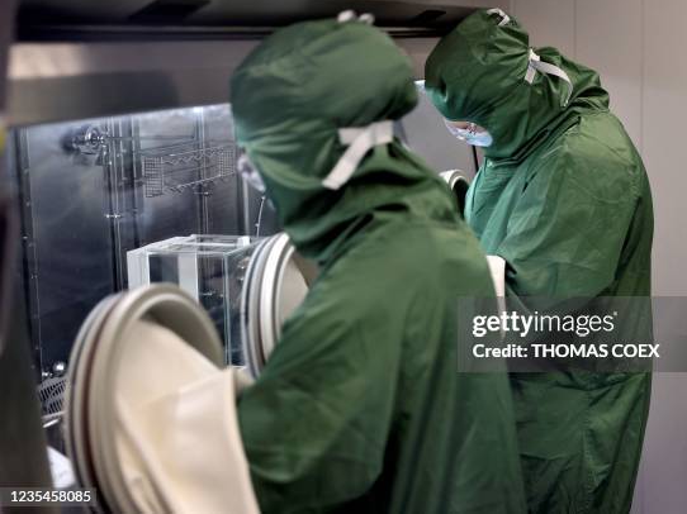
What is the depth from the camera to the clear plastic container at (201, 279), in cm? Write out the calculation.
Edge pixels: (126, 253), (253, 252)
Physical size parallel to the image plane ≈ 20.4 cm
Size in pixels = sqrt((253 - 126)^2 + (253 - 252)^2) = 127 px
Focal length ≈ 1000 px
Depth = focal length * physical size / size in pixels = 1000 * 20.4 / 127 = 160.6 cm
